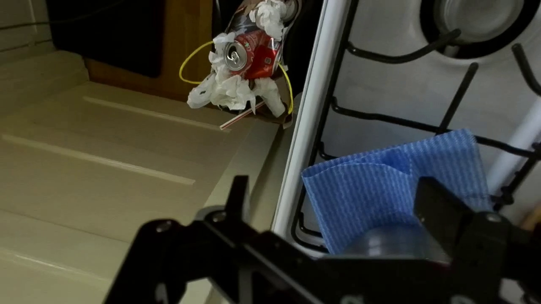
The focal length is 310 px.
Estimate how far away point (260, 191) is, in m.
0.82
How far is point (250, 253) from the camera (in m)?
0.09
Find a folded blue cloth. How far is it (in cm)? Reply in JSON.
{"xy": [359, 194], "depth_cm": 34.4}
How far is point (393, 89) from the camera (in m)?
0.34
